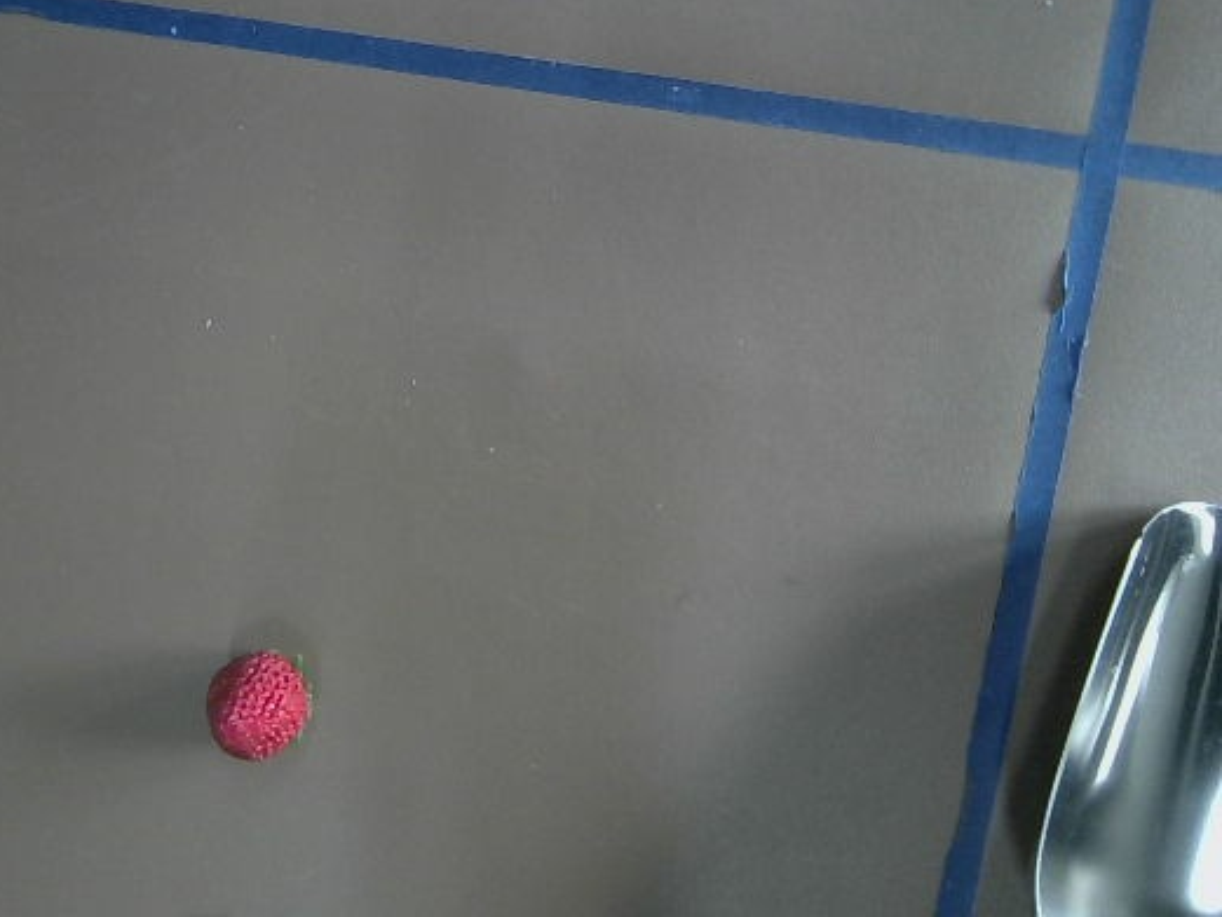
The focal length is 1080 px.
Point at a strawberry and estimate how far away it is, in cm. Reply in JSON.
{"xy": [261, 695], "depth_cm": 32.2}
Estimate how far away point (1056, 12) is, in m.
0.311
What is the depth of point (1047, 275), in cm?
31.0
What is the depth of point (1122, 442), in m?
0.306
